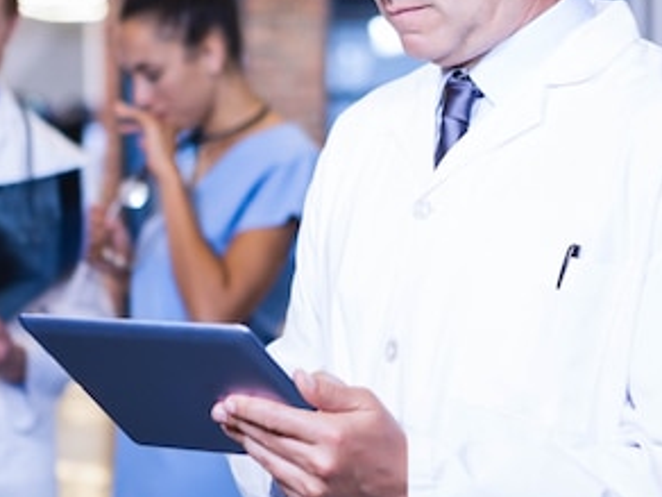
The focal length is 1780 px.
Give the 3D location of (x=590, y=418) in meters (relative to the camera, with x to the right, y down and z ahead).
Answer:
(0.23, 0.15, 1.57)

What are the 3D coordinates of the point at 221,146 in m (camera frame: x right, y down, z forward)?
(-0.18, -0.17, 2.97)

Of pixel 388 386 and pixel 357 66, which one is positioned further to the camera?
pixel 357 66

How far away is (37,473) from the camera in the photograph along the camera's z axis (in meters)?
2.87

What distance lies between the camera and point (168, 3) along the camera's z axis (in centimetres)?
295

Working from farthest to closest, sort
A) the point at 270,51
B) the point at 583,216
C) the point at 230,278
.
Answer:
the point at 270,51 → the point at 230,278 → the point at 583,216

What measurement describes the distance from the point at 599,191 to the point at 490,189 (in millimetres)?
111

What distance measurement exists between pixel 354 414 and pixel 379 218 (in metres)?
0.30

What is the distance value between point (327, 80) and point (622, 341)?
9.37 m

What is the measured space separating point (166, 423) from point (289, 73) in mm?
9099

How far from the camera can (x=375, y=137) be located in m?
1.83

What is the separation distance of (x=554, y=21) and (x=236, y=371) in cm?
47

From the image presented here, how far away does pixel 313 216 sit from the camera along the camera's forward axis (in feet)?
6.20

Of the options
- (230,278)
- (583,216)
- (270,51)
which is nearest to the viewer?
(583,216)

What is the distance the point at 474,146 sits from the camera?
65.8 inches

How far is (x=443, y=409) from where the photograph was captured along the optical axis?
5.15ft

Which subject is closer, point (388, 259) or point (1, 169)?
point (388, 259)

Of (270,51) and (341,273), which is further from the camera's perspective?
(270,51)

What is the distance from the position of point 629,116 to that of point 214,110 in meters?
1.46

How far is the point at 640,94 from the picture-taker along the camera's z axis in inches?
63.1

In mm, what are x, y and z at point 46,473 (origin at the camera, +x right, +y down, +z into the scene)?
(-457, 360, 2892)

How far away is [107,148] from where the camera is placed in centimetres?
1073

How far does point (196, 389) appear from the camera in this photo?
1588mm
